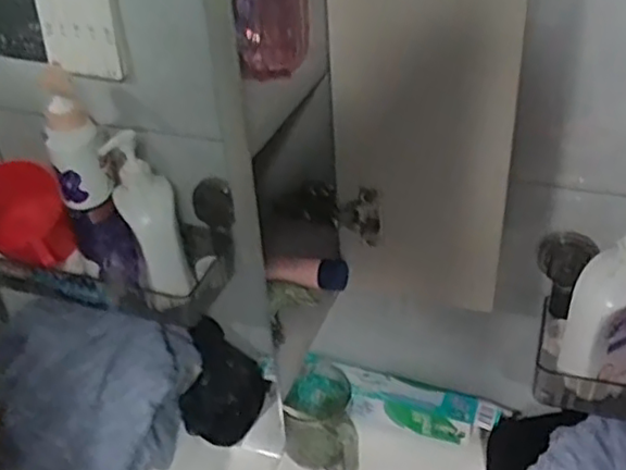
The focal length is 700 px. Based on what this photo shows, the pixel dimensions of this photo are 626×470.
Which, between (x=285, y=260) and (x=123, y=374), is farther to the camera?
(x=123, y=374)

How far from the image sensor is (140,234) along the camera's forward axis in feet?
2.389

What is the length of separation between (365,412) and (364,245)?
0.258 m

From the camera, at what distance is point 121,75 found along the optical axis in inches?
28.85

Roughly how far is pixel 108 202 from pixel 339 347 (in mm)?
316

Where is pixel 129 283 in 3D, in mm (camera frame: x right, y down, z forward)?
(-195, 52, 764)

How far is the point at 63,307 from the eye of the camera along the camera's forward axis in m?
0.804

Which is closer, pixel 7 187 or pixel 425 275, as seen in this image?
pixel 425 275

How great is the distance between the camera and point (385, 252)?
64.3 centimetres

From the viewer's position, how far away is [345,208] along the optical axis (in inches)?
24.89

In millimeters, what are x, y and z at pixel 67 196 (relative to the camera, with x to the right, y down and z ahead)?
(-248, -39, 728)

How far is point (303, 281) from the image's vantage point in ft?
2.129

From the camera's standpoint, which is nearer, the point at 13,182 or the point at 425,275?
the point at 425,275

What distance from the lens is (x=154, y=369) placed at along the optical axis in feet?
2.489

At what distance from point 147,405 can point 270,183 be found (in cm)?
27.2

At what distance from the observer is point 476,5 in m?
0.529

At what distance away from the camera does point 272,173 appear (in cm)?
63.5

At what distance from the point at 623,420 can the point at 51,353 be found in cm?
60.0

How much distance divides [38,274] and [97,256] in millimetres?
84

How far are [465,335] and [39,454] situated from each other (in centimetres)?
48.2

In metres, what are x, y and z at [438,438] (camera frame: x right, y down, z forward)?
(0.145, 0.235, 0.796)
